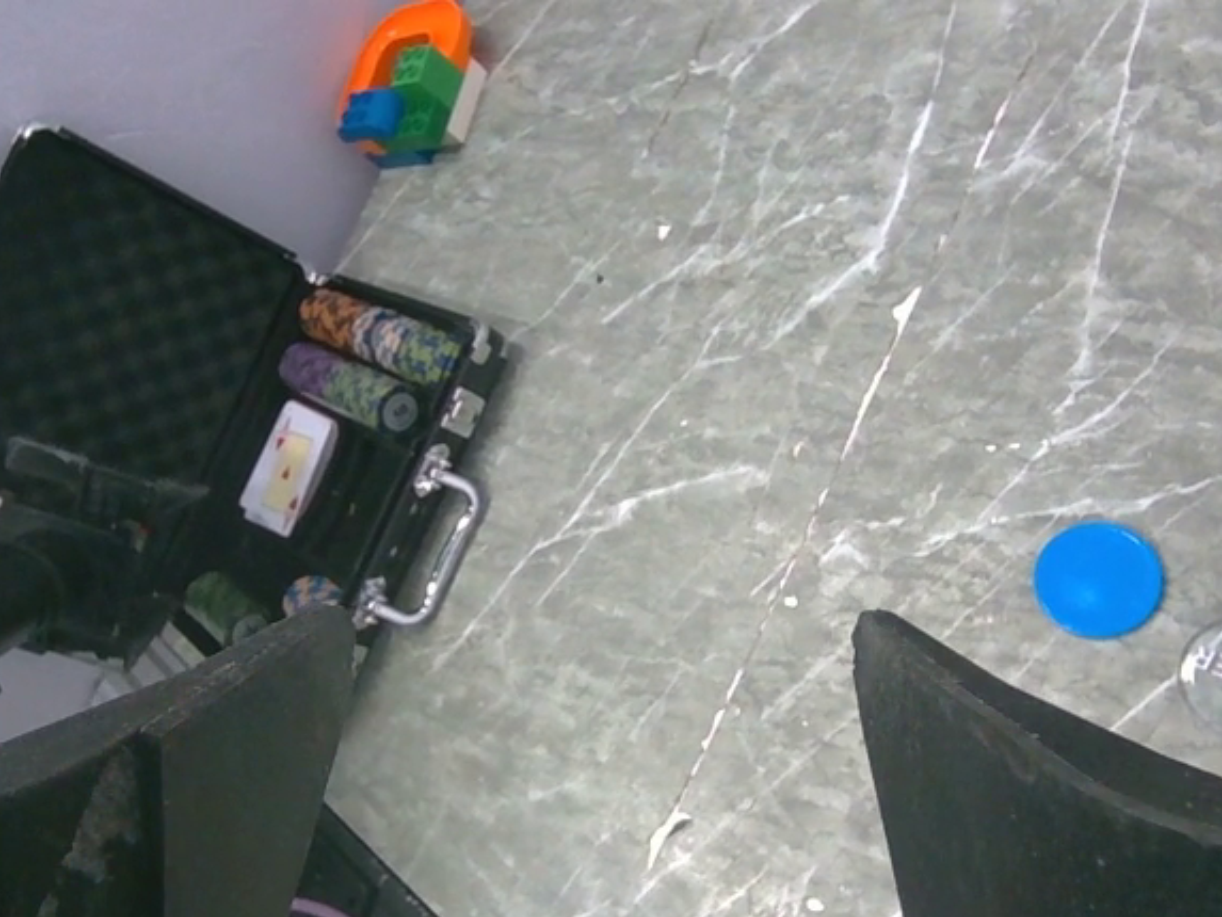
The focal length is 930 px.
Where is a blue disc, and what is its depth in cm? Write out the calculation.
Position in the image: (1097, 581)
Endpoints: (1099, 523), (1099, 638)
Apparent size = 638 - 523 = 115 px
Actual size ≈ 4.9 cm
Depth = focal length × actual size / apparent size = 930 × 4.9 / 115 = 39.6 cm
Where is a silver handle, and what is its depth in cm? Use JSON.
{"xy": [438, 474], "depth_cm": 59.5}
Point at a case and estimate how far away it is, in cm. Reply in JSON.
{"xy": [109, 331], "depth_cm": 66.6}
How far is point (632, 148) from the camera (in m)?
0.626
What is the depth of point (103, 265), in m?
0.652
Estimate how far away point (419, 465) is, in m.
0.598
